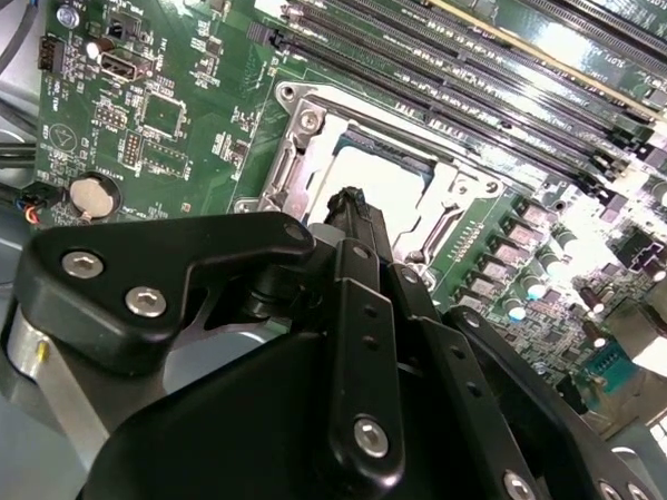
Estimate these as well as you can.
Operator: How much distance separates the camera from pixel (480, 373)? Answer in cm.
Robot: Somewhere near 9.4 centimetres.
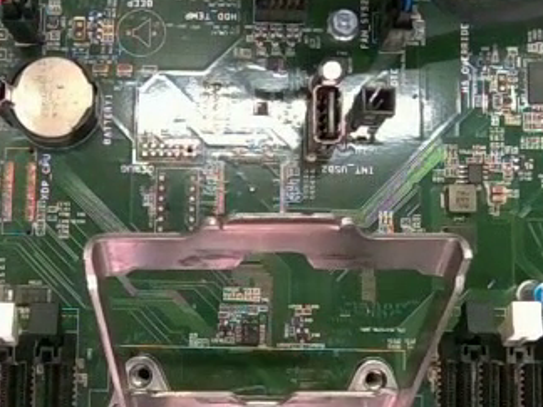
Operator: How much distance separates the camera from pixel (414, 106)? Answer in cm.
Robot: Somewhere near 17.3 centimetres.
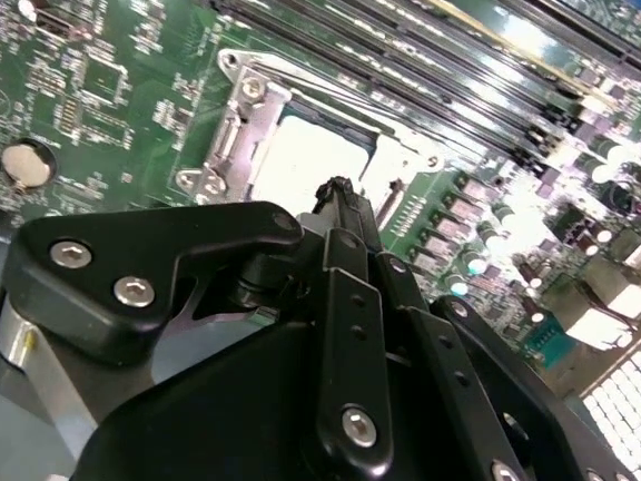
Operator: How much distance separates the camera from pixel (292, 192)? Answer in cm.
Robot: Somewhere near 19.3 centimetres.
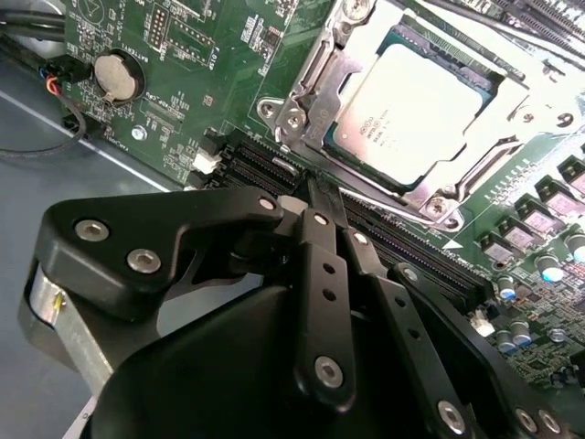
Operator: How much distance separates the camera from pixel (101, 369)? Answer in cm.
Robot: Somewhere near 6.4 centimetres.
